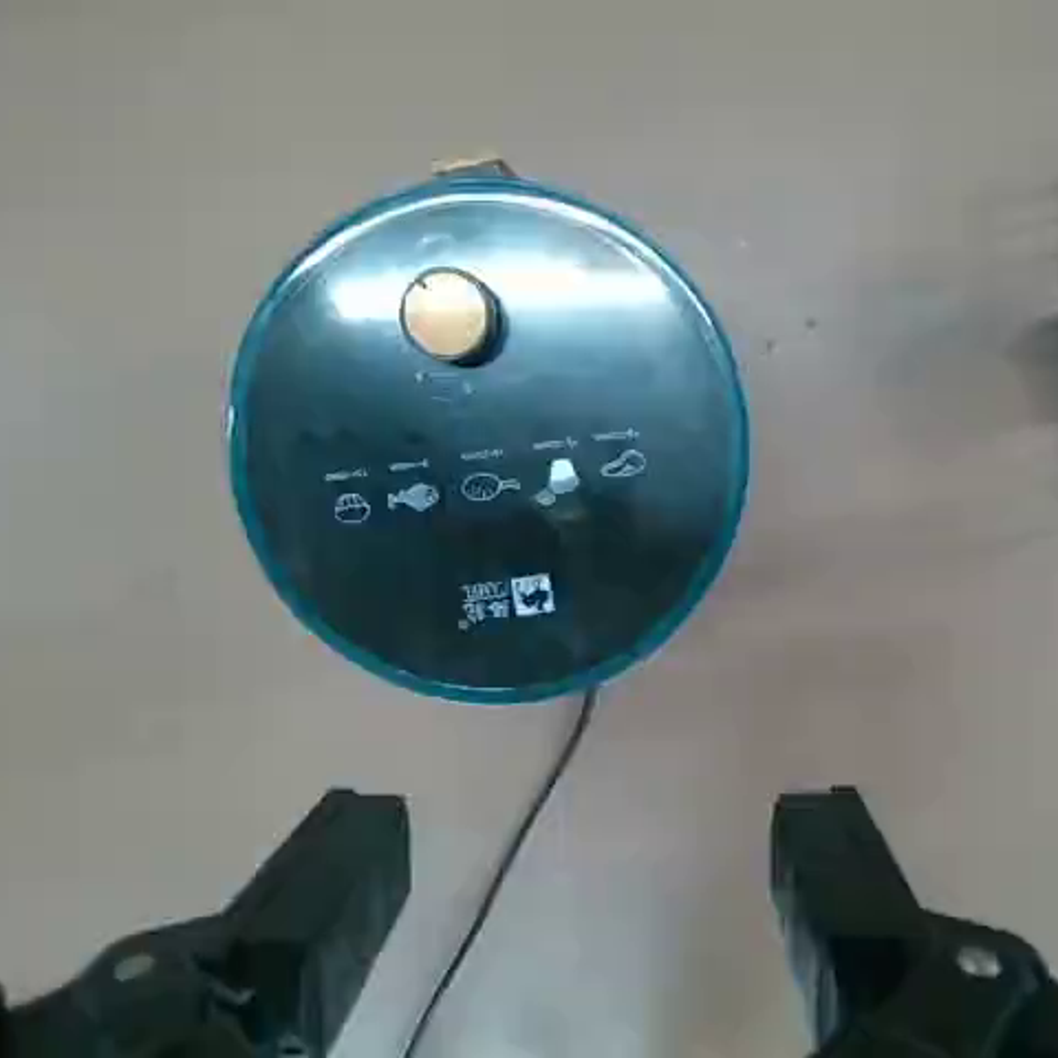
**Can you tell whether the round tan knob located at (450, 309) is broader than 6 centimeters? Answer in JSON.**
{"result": false}

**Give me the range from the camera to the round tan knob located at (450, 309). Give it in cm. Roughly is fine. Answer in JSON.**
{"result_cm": 31}

